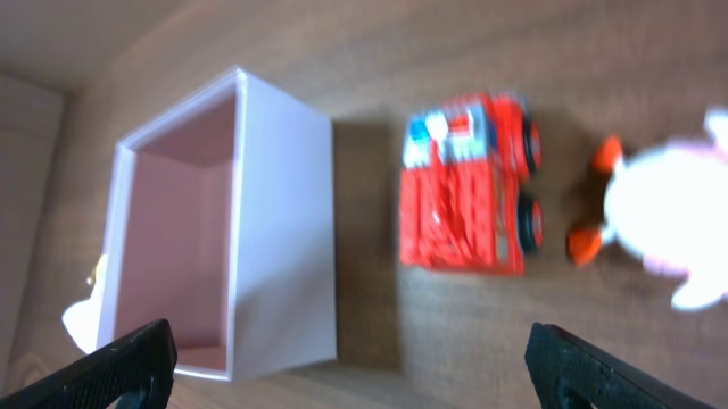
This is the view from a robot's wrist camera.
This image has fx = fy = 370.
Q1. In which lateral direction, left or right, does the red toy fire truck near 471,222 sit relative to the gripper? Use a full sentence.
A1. With respect to the fingers, the red toy fire truck near 471,222 is located on the right.

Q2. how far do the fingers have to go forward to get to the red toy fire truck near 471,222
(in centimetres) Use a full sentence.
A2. Ignoring sideways offset, the red toy fire truck near 471,222 is ahead of the fingertips along the tool axis by 6.9cm.

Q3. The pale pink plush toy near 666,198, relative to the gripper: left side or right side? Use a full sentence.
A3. To line up with the pale pink plush toy near 666,198, the gripper must shift right.

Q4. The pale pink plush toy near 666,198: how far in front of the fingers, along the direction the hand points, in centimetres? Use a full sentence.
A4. Projected onto the approach axis, the distance from the fingertips to the pale pink plush toy near 666,198 comes to 5.9cm.

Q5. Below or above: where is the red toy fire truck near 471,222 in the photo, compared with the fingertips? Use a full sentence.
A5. In the photo, the red toy fire truck near 471,222 is above the fingertips.

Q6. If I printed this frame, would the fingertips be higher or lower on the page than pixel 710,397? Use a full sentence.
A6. In the frame, the fingertips appear higher than pixel 710,397.

